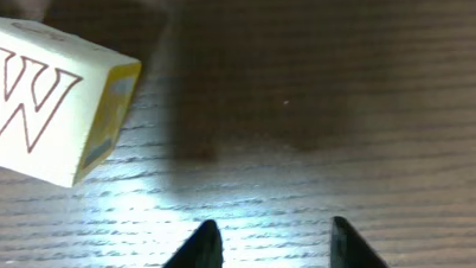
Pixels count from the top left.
hand lined up w/ the pale block at x=38, y=99 to within 3 centimeters?
A) Yes
B) No
B
